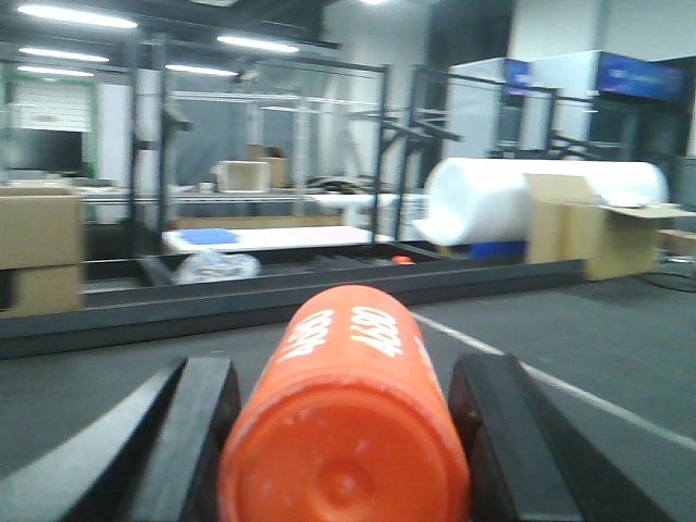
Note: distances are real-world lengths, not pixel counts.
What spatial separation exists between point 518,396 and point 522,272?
5.198 feet

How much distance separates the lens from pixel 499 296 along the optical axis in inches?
60.01

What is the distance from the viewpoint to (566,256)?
1786 mm

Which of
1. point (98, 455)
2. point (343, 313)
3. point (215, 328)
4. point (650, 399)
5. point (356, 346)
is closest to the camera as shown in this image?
point (98, 455)

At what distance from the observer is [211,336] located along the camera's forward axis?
117.4 cm

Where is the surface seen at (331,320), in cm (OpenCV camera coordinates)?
(-0.1, 2.1, 13.6)

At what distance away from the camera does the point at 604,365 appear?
1089 mm

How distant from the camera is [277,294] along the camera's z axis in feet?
4.046

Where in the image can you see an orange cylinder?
[349,419]

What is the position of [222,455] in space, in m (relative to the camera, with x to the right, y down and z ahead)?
(-0.020, 0.038, 0.094)

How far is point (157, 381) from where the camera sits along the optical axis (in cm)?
10.2

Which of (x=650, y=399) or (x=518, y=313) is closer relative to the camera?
(x=650, y=399)

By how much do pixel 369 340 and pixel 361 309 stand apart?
0.026 m

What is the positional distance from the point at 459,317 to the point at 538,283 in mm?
417

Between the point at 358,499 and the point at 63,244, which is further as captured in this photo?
the point at 63,244

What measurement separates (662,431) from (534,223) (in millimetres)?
1070

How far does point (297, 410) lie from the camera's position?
0.094 m

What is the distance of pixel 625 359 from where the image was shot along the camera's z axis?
1127 mm
